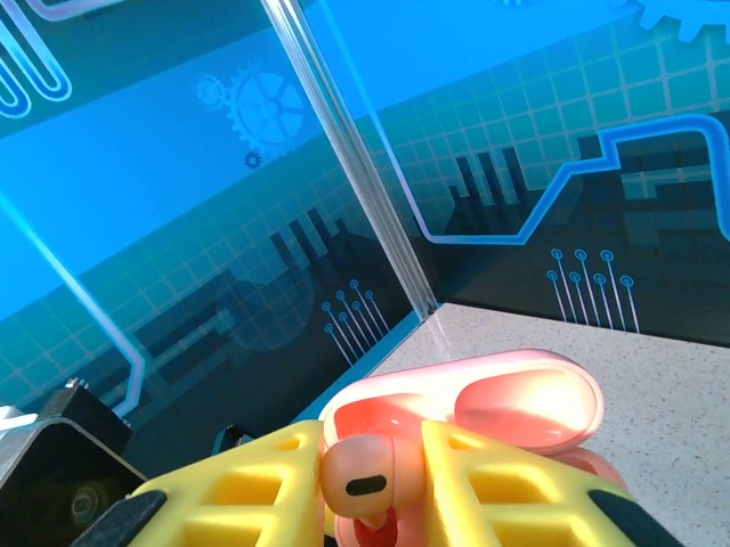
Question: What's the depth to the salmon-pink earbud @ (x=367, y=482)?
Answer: around 8.0 centimetres

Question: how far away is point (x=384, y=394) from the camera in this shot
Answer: around 9.9 centimetres

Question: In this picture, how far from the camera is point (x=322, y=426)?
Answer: around 8.7 centimetres

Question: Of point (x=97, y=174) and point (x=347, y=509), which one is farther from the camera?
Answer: point (x=97, y=174)

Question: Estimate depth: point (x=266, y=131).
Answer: around 75.9 centimetres

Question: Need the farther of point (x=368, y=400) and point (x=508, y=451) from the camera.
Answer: point (x=368, y=400)

